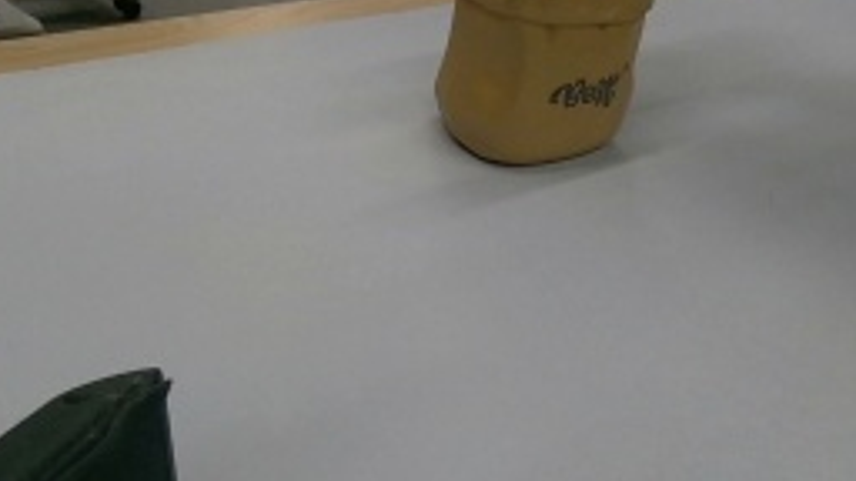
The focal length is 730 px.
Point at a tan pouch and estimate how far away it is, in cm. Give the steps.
Position in the image: (543, 41)
Endpoints: (446, 56), (633, 56)
Span in the image = 633 - 446 = 187 px
True span ≈ 7.6 cm
Depth = focal length * true span / span in the image = 730 * 7.6 / 187 = 29.7 cm
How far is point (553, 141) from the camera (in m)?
0.300
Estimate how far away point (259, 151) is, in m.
0.302
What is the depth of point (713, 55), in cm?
42.6
